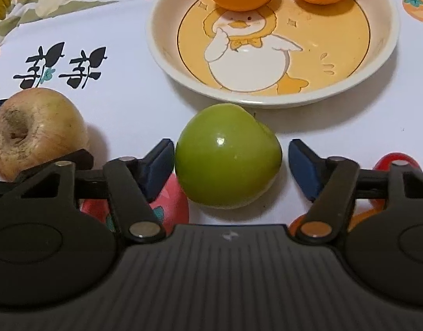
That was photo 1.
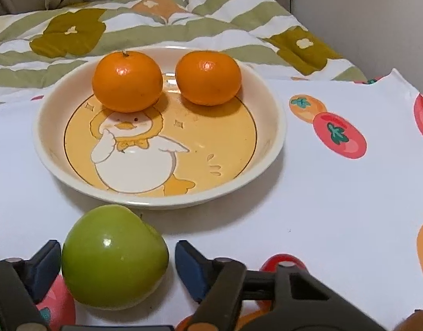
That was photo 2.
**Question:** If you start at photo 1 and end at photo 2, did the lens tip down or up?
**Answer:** up

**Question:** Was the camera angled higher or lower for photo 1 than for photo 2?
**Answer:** lower

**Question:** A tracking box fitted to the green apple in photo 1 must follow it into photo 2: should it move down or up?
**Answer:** down

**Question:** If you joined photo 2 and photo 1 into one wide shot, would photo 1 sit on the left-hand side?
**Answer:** yes

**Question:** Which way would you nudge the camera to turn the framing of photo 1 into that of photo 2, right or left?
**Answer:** right

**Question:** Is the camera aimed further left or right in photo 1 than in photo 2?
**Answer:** left

